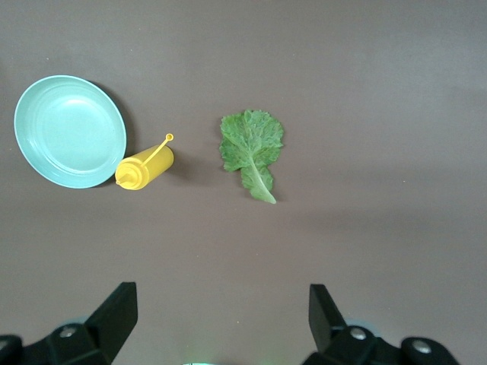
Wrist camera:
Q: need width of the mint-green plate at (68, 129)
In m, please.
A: Maybe 0.199 meters.
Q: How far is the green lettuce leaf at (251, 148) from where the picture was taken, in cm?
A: About 51.8 centimeters from the camera.
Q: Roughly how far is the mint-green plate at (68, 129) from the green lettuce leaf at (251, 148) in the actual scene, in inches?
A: Close to 13.2 inches.
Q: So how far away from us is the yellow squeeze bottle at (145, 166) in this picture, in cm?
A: Approximately 41.1 centimeters.
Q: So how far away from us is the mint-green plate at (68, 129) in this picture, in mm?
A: 533 millimeters, roughly.
